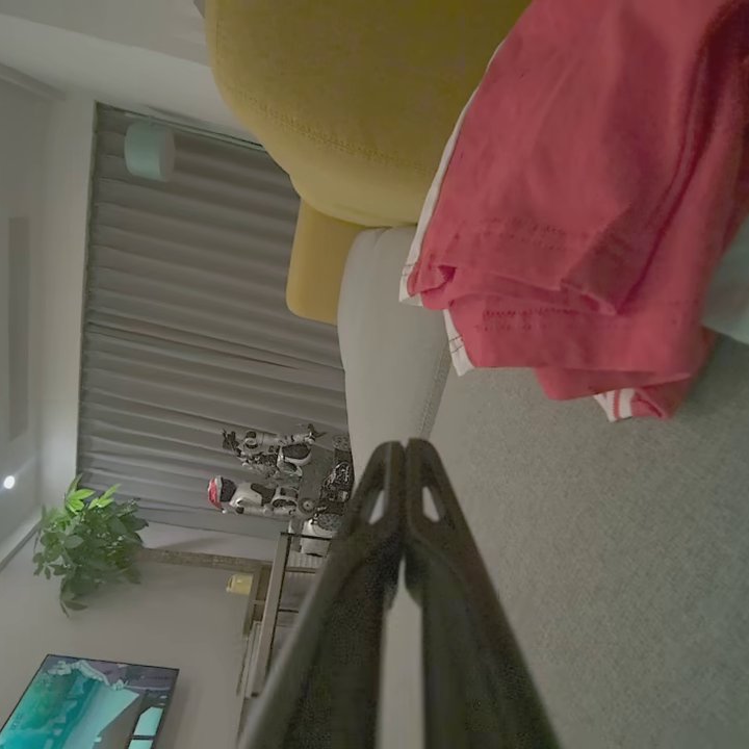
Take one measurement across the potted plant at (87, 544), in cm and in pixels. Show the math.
True size: about 72.4 cm
Edges: (45, 577), (137, 506)
Size in pixels = sqrt((137 - 45)^2 + (577 - 506)^2) = 116 px
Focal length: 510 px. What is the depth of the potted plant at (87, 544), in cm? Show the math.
Distance = focal length * true size / size in pixels = 510 * 72.4 / 116 = 318.3 cm
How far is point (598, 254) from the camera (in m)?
0.140
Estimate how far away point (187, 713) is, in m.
2.728
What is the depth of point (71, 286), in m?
3.531
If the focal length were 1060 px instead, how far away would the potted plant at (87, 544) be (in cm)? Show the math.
Distance = focal length * true size / size in pixels = 1060 * 72.4 / 116 = 661.6 cm
